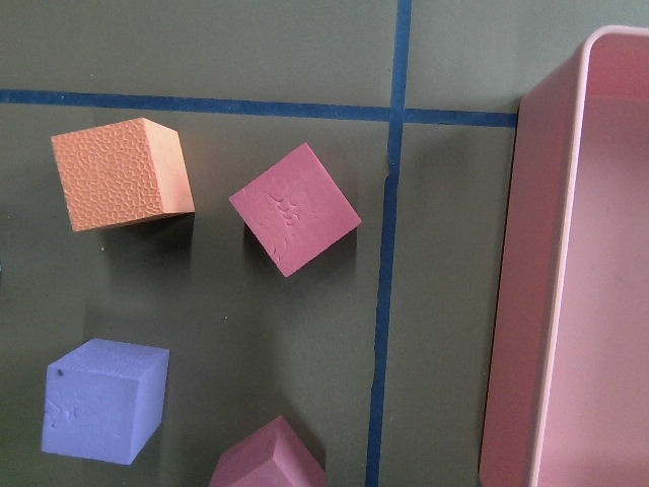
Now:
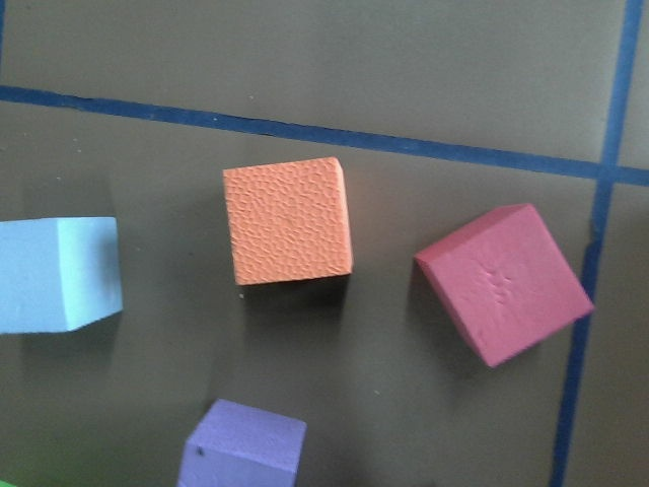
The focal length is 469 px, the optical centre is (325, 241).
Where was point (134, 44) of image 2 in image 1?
out of view
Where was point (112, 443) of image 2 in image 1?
out of view
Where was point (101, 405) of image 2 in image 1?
out of view
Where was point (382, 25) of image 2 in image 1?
out of view
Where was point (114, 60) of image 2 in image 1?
out of view
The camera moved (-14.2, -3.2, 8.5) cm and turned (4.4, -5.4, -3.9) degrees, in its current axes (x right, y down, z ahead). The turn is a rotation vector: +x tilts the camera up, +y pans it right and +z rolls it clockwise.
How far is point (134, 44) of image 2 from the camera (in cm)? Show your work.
Match in image 1: out of view, so can't triangulate
Depth ≈ 29.3 cm
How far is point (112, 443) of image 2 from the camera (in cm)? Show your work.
Match in image 1: out of view, so can't triangulate
Depth ≈ 29.7 cm
